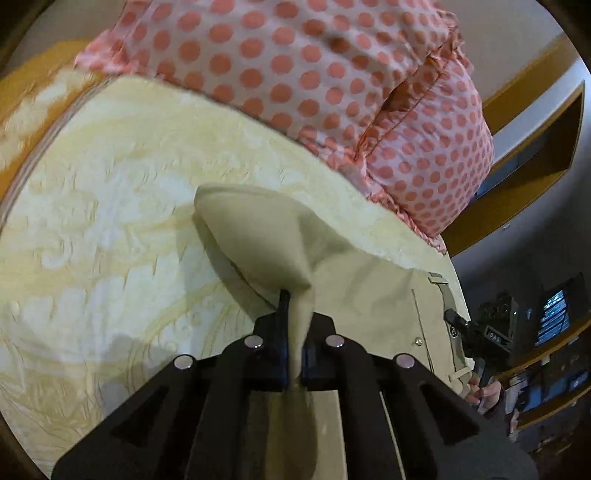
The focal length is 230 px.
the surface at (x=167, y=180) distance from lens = 0.144 metres
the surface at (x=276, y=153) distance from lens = 0.258 metres
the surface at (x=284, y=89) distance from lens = 0.244 metres
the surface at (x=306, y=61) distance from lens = 0.223 metres
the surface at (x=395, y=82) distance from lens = 0.285 metres
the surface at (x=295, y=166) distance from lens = 0.270 metres
